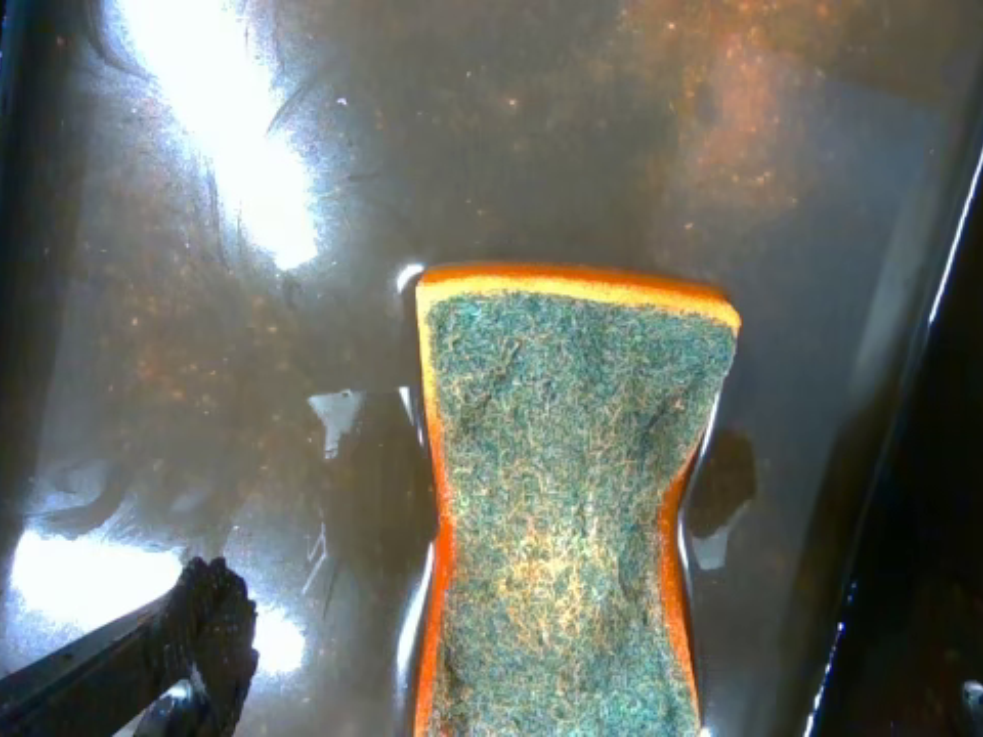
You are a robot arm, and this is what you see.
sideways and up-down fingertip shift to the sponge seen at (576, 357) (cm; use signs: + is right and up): [-0.1, +2.6]
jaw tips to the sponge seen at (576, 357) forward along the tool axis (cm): 2.9
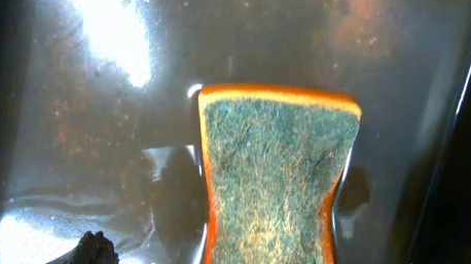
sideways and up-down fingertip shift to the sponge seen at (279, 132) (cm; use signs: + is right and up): [-0.1, +2.6]
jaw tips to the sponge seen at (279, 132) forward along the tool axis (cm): 2.8
